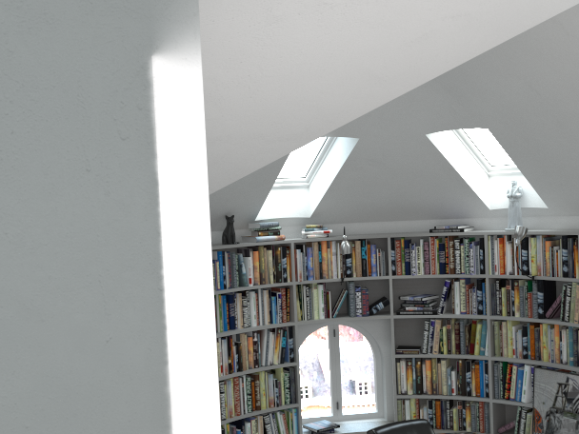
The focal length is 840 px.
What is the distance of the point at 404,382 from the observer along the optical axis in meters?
8.01

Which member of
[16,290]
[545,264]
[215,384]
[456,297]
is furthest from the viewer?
[456,297]

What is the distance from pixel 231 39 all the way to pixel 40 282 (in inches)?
51.2

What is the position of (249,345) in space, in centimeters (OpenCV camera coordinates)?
(-36, 118, 764)

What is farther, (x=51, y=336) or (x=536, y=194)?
(x=536, y=194)

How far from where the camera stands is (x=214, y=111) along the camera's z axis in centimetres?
379

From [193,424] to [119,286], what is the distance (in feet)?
1.64

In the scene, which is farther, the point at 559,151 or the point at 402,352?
the point at 402,352

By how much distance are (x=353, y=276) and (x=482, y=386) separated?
5.16ft

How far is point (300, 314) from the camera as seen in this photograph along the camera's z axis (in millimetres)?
7942

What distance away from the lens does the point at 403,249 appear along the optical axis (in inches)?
315

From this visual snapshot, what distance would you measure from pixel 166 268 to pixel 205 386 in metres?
0.40

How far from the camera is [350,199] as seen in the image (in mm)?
7957

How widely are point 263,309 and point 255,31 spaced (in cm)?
477

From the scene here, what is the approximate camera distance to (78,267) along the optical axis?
250 cm

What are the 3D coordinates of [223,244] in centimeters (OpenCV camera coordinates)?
(-60, 25, 759)

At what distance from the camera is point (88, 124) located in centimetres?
252

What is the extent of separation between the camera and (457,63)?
12.6 feet

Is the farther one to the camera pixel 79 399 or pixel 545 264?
pixel 545 264

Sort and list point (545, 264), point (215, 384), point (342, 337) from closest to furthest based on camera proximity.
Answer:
point (215, 384) < point (545, 264) < point (342, 337)

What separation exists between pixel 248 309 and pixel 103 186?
5.26 m

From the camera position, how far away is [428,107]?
672cm

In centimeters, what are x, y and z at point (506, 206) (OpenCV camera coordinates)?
(199, -10, 776)
